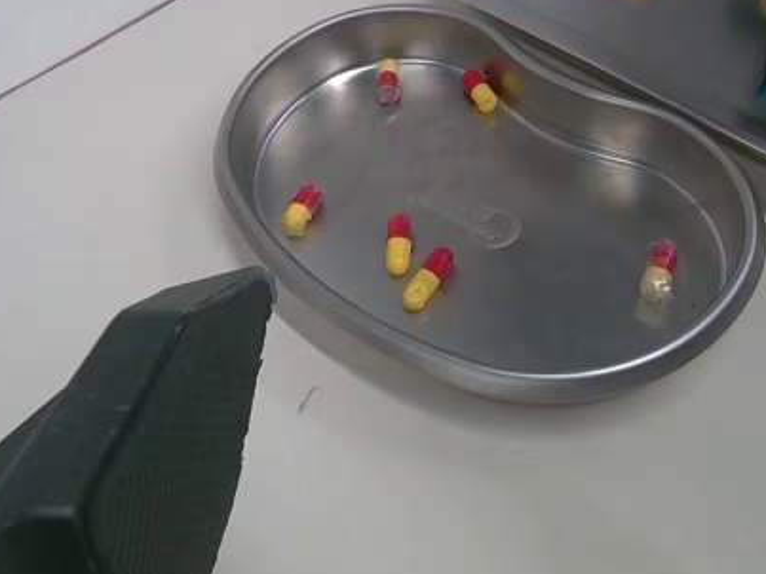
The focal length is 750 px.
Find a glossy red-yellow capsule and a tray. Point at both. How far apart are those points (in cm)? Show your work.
Glossy red-yellow capsule: pixel (436, 270), depth ≈ 22.0 cm
Tray: pixel (550, 192), depth ≈ 24.1 cm
Difference across the image ≈ 4.3 cm
Depth difference = 24.1 - 22.0 = 2.1 cm
Straight-line distance = sqrt(difference across the image^2 + depth difference^2) = sqrt(4.3^2 + 2.1^2) = 4.8 cm
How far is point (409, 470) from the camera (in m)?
0.182
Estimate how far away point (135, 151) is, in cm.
26.5
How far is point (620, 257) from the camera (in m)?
0.221
